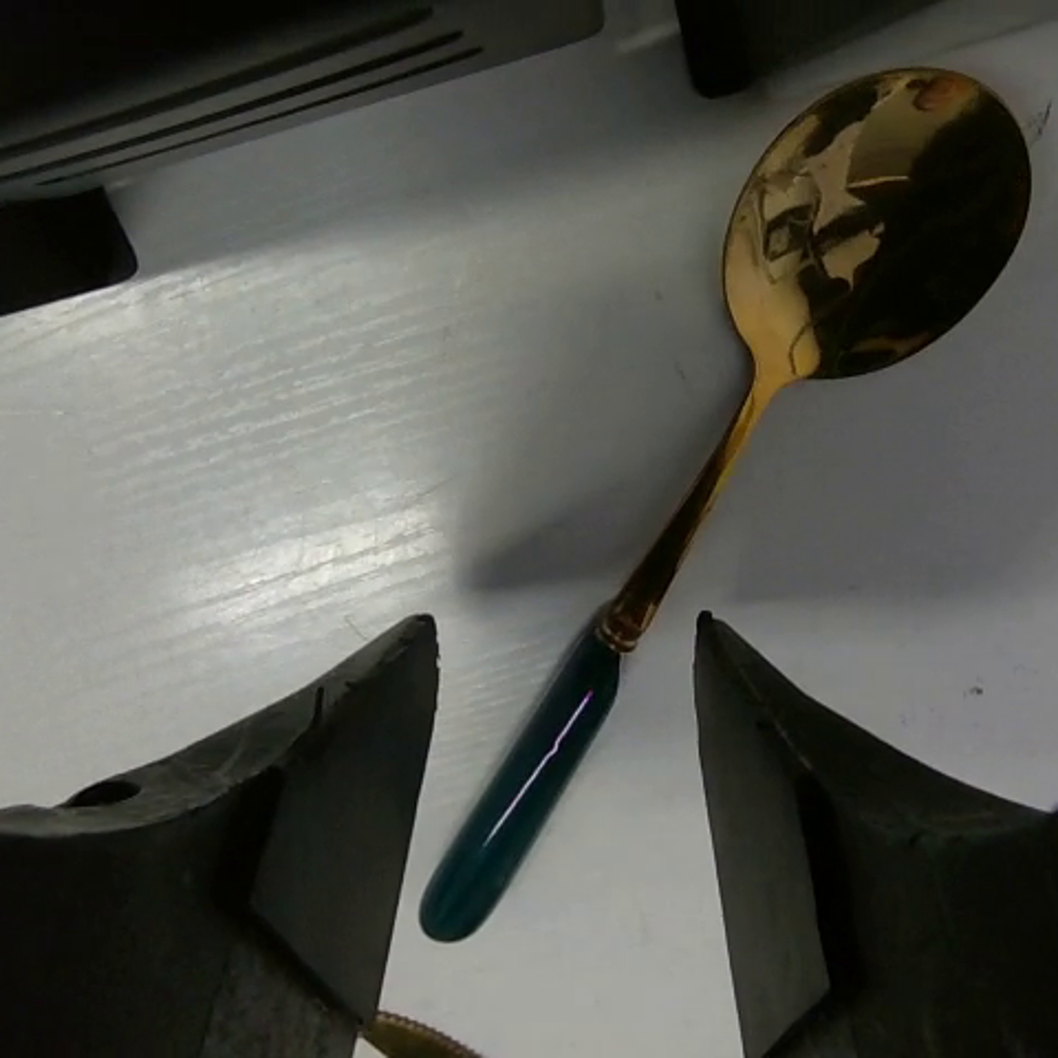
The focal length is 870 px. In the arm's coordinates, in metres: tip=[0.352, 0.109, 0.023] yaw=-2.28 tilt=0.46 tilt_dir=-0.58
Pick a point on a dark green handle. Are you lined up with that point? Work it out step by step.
Dark green handle: at (503, 825)
Going straight down, the gripper lands at: (568, 600)
Offset right in the picture: about -0.014 m
Offset up in the picture: about -0.049 m
Picture right, in the arm's axes = (cos(yaw), sin(yaw)) = (cos(-2.28), sin(-2.28)) = (-0.651, -0.759)
Picture up, in the arm's axes = (-sin(yaw), cos(yaw)) = (0.759, -0.651)
Move = offset right * picture right + offset up * picture up = -0.014 * (-0.651, -0.759) + (-0.049) * (0.759, -0.651) = (-0.028, 0.043) m
Goal = tip + move = (0.352, 0.109) + (-0.028, 0.043) = (0.324, 0.152) m
Distance to move = sqrt((-0.028)^2 + 0.043^2) = 0.051 m
Lined up (within 0.02 m)? 0.051 >= 0.02, so no
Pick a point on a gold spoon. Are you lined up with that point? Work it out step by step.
Gold spoon: at (876, 225)
Going straight down, the gripper lands at: (568, 600)
Offset right in the picture: about 0.044 m
Offset up in the picture: about 0.067 m
Picture right, in the arm's axes = (cos(yaw), sin(yaw)) = (cos(-2.28), sin(-2.28)) = (-0.651, -0.759)
Picture up, in the arm's axes = (-sin(yaw), cos(yaw)) = (0.759, -0.651)
Move = offset right * picture right + offset up * picture up = 0.044 * (-0.651, -0.759) + 0.067 * (0.759, -0.651) = (0.022, -0.077) m
Goal = tip + move = (0.352, 0.109) + (0.022, -0.077) = (0.374, 0.032) m
Distance to move = sqrt(0.022^2 + (-0.077)^2) = 0.080 m
Lined up (within 0.02 m)? 0.080 >= 0.02, so no
